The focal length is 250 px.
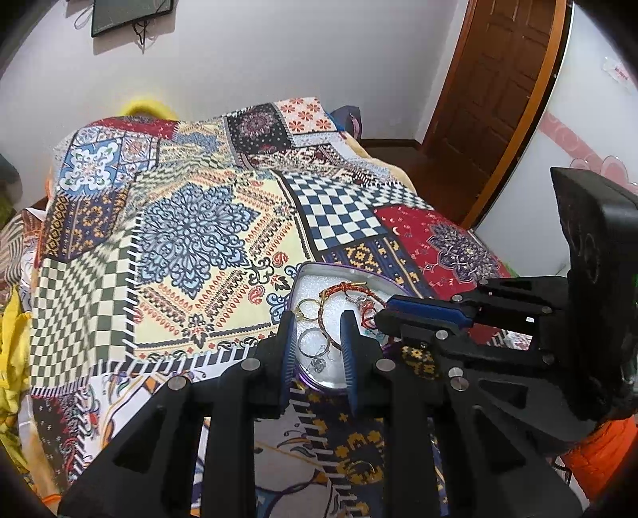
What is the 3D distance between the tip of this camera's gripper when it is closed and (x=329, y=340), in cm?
4.3

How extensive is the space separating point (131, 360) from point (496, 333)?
316 mm

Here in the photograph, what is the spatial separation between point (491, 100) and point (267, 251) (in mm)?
1901

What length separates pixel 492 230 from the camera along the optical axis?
100.4cm

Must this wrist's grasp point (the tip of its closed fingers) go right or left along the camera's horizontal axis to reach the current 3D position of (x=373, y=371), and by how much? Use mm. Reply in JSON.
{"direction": "right", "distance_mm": 19}

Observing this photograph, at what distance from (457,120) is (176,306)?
2073 millimetres

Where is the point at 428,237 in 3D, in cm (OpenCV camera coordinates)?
(13.0, -2.3, 27.2)

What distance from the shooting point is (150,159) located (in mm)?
348

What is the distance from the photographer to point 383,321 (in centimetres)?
14.9

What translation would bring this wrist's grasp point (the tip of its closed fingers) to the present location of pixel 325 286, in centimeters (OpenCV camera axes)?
(0.5, -1.2, 6.0)

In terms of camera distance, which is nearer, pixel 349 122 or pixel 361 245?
pixel 361 245

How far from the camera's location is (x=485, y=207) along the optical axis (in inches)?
38.95

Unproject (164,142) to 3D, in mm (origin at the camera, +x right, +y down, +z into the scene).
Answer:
(-298, -219, 362)

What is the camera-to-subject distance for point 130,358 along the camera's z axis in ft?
0.419

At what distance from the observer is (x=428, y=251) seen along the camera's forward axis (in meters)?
0.256

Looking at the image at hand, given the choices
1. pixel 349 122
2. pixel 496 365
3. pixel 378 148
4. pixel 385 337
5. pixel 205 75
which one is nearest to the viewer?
pixel 496 365

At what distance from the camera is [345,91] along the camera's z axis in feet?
4.266

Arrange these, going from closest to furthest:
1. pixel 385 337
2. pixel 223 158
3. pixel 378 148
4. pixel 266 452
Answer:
pixel 266 452 < pixel 385 337 < pixel 223 158 < pixel 378 148

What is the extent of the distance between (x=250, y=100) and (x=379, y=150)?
1.105m

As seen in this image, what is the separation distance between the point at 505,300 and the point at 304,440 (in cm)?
15.6

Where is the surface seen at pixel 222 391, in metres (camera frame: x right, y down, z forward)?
(-0.031, 0.042, 0.064)

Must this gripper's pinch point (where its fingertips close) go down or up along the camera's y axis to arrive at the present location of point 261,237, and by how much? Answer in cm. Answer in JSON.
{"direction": "up", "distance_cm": 5.4}

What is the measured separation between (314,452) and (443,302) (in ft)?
0.428

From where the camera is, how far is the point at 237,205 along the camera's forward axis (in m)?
0.241

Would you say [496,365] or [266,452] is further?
[266,452]

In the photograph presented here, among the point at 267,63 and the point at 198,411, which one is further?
the point at 267,63

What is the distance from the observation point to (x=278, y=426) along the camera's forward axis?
0.443 feet
